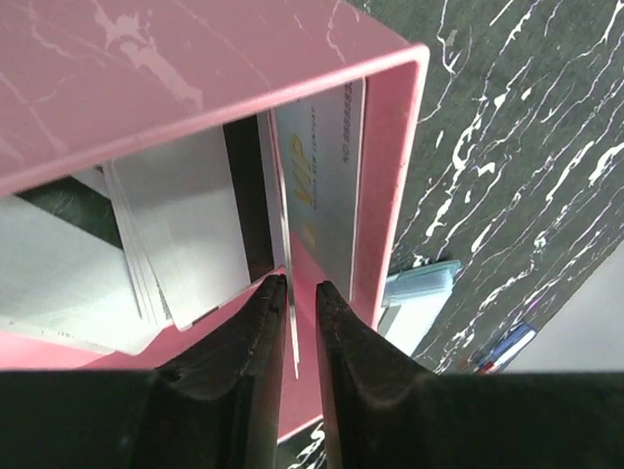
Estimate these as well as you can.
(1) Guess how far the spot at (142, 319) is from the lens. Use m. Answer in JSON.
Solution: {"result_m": 0.185}
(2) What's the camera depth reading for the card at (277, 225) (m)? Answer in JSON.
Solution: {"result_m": 0.181}
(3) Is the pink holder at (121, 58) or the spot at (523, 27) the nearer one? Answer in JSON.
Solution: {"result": "pink holder at (121, 58)"}
